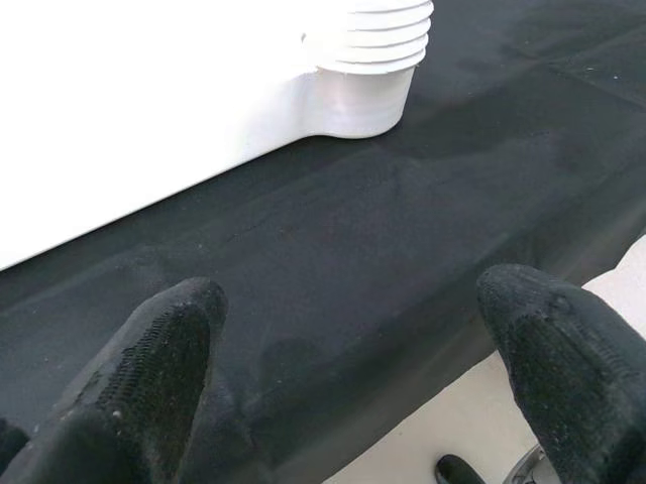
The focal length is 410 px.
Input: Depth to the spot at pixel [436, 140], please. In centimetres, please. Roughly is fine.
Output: The camera is 21 centimetres from the spot at pixel [436, 140].
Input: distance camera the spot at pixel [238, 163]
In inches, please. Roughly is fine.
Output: The spot at pixel [238, 163] sits about 8 inches away.
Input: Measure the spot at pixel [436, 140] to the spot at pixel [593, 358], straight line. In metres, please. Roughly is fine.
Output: Roughly 0.17 metres in a straight line.
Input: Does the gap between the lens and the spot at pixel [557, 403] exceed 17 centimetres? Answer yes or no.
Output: No
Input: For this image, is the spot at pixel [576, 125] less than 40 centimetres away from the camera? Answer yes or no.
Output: Yes
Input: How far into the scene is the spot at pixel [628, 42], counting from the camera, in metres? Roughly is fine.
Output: I'd say 0.28 metres.
